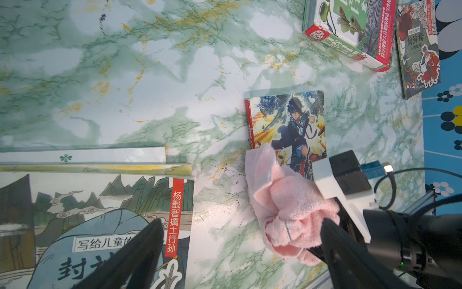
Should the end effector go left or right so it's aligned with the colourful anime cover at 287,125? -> right
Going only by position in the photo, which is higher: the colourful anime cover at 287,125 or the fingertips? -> The colourful anime cover at 287,125
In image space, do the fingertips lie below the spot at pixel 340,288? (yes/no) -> No
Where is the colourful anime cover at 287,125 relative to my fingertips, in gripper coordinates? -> Right 0.082 meters; down 0.021 meters; forward 0.189 meters
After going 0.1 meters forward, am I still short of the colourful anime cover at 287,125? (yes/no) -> Yes
